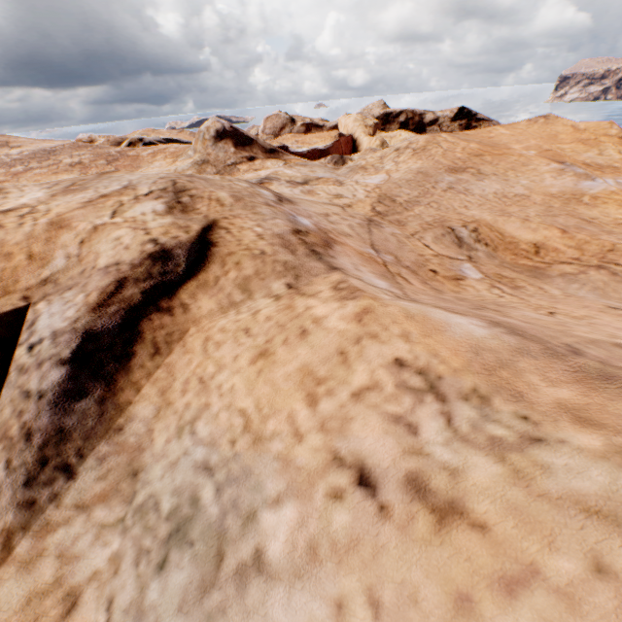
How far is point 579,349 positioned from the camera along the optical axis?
257cm

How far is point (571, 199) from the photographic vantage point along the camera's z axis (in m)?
8.74

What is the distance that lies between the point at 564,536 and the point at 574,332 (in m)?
2.23

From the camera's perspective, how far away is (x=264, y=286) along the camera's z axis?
170 inches

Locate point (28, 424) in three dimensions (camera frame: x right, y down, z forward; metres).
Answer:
(-2.99, 1.20, 3.29)

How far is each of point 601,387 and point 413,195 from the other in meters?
8.29

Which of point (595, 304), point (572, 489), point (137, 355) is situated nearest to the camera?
point (572, 489)

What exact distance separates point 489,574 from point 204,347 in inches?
125

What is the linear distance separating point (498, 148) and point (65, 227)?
13.1 meters

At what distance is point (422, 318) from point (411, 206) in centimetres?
691

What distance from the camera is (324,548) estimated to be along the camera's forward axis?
6.61ft

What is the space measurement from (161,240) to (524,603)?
5006 millimetres

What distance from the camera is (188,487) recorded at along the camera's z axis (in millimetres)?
2789

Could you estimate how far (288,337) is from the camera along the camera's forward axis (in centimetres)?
325

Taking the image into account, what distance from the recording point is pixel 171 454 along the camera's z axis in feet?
10.1

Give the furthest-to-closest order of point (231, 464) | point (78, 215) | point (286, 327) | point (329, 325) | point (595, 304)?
point (78, 215) > point (595, 304) > point (286, 327) > point (329, 325) > point (231, 464)

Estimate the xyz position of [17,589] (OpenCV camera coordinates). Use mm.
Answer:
(-2524, 2390, 2670)

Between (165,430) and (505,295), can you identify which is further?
(505,295)

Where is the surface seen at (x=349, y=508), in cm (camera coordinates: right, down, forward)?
(26, 132, 208)

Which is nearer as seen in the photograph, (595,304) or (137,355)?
(137,355)

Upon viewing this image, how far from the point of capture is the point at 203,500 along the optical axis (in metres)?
2.65

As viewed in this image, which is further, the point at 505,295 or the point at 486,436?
the point at 505,295

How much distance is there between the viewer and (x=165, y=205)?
555 cm
